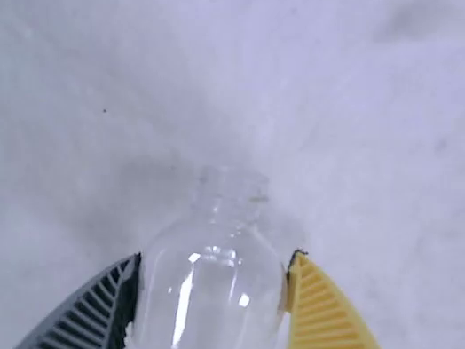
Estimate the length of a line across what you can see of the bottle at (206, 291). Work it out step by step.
Real size ≈ 4.3 cm
Endpoints: (141, 291), (285, 292)
Apparent size = √((285 - 141)² + (292 - 291)²) = 144 px
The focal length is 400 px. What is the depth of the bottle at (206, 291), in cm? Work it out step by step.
Distance from the camera = focal length · real size / apparent size = 400 · 4.3 / 144 = 11.9 cm
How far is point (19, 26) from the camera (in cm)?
12.3
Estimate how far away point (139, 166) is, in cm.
13.0
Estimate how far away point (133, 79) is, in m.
0.126
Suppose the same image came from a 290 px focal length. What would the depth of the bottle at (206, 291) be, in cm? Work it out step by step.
Distance from the camera = focal length · real size / apparent size = 290 · 4.3 / 144 = 8.7 cm
